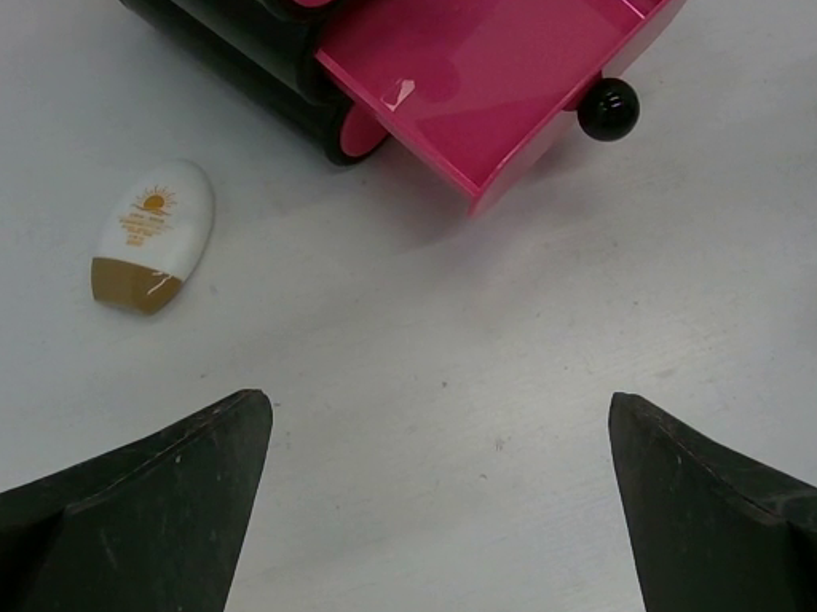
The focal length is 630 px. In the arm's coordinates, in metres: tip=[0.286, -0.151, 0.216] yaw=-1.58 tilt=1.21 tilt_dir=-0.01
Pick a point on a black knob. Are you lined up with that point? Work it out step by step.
Black knob: at (610, 107)
Going straight down, the gripper lands at: (448, 485)
Gap right in the image ~ 0.077 m
Gap up in the image ~ 0.171 m
Image right, in the arm's axes = (cos(yaw), sin(yaw)) = (cos(-1.58), sin(-1.58)) = (-0.009, -1.000)
Image up, in the arm's axes = (-sin(yaw), cos(yaw)) = (1.000, -0.009)
Move = gap right * image right + gap up * image up = 0.077 * (-0.009, -1.000) + 0.171 * (1.000, -0.009) = (0.170, -0.079) m
New position = tip + move = (0.286, -0.151) + (0.170, -0.079) = (0.456, -0.230) m
Distance to move = sqrt(0.170**2 + (-0.079)**2) = 0.187 m
Lined up (within 0.02 m)? 0.187 >= 0.02, so no
